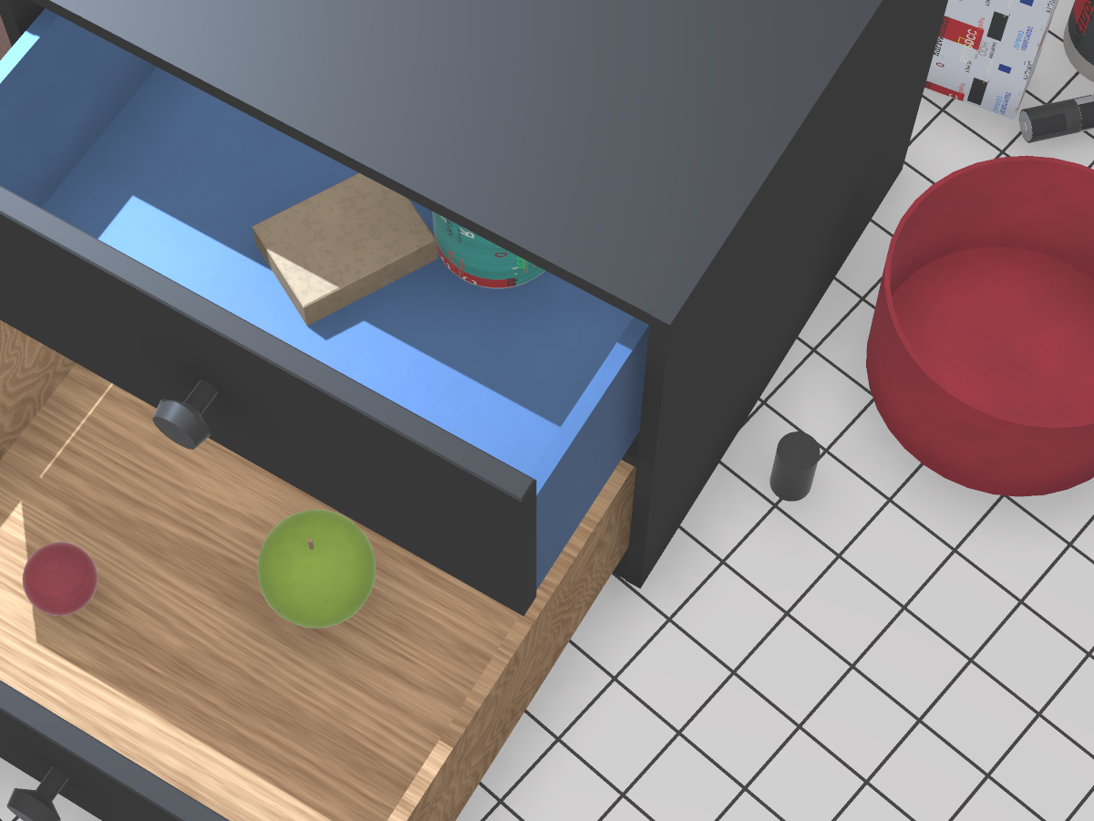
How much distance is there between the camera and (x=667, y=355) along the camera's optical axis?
3.232 ft

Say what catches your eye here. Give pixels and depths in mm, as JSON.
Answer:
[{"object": "battery", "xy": [1057, 119], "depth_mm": 1348}, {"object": "cylinder", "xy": [794, 466], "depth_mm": 1221}]

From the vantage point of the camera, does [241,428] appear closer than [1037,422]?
Yes

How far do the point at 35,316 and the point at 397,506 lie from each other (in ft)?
0.701

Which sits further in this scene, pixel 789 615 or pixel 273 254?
pixel 789 615

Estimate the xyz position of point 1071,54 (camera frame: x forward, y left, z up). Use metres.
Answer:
(1.385, -0.328, 0.222)

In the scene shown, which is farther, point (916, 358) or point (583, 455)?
point (916, 358)

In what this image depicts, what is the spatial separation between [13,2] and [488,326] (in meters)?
0.279

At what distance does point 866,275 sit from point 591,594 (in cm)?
27.4

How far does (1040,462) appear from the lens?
1.214m

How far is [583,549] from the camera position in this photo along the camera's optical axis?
3.667 ft

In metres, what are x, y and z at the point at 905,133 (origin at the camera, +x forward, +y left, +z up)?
(1.298, -0.210, 0.162)

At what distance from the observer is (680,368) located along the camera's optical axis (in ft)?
3.367

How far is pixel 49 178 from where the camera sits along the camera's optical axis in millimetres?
1145

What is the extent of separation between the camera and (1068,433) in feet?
3.874

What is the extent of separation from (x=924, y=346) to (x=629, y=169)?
0.362 m

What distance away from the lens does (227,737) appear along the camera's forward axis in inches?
46.51

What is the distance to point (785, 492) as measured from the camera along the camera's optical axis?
1248 millimetres
